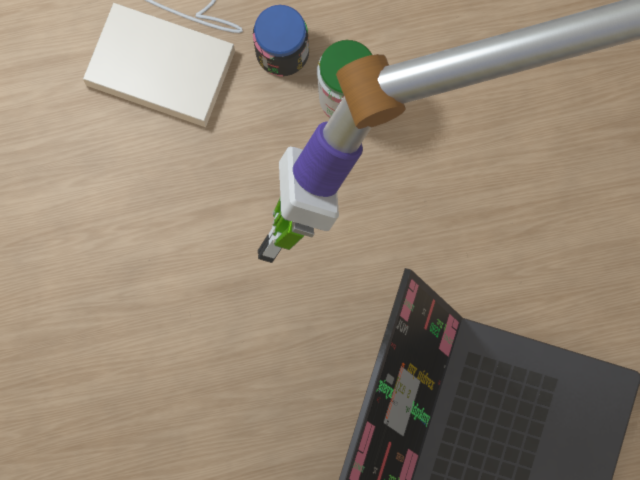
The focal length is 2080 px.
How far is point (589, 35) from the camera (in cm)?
200.0
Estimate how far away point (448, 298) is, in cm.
251.1
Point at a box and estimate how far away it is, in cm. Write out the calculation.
Position in the image: (159, 64)
Edges: (97, 43), (221, 86)
Size in pixels = sqrt((221 - 97)^2 + (86 - 43)^2) = 131 px
Actual size: about 16.2 cm
Depth = focal length * actual size / size in pixels = 2080 * 16.2 / 131 = 257.2 cm
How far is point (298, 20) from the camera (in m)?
2.487
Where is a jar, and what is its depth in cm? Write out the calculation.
Position in the image: (281, 40)
Edges: (253, 40), (308, 40)
Size in pixels = 308 - 253 = 55 px
Actual size: about 6.7 cm
Depth = focal length * actual size / size in pixels = 2080 * 6.7 / 55 = 253.4 cm
